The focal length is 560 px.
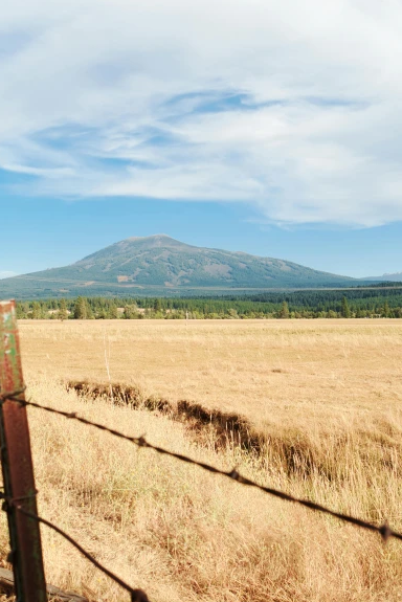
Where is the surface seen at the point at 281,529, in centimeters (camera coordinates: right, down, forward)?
(71, 205, 521)

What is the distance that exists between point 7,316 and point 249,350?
34686 mm

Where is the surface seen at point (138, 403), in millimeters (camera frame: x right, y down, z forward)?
(-1757, 2880, 15878)

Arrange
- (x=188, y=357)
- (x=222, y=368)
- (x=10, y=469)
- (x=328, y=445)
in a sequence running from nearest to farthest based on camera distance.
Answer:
(x=10, y=469)
(x=328, y=445)
(x=222, y=368)
(x=188, y=357)

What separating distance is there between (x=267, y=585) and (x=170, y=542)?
1.29 meters

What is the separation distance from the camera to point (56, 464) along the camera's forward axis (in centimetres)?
758

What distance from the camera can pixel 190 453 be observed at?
8.64m

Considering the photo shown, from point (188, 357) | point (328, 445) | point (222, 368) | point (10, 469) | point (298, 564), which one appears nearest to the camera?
point (10, 469)

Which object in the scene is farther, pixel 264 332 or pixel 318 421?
pixel 264 332

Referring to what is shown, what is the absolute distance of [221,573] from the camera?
463 centimetres

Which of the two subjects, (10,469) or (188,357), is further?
(188,357)

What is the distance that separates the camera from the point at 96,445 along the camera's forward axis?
8365 millimetres

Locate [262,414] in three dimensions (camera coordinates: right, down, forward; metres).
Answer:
(1.48, 2.74, 13.89)

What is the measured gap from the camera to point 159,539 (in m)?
5.53

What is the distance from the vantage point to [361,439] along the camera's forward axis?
11.4m

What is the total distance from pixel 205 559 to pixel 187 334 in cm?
4983

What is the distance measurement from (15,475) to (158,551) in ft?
11.6

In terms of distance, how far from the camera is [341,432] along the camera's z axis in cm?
1172

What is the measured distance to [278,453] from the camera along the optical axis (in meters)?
11.4

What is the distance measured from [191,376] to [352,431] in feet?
35.7

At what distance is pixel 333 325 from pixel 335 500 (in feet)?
243

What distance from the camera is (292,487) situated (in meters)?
8.26

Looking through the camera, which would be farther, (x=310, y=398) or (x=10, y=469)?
(x=310, y=398)
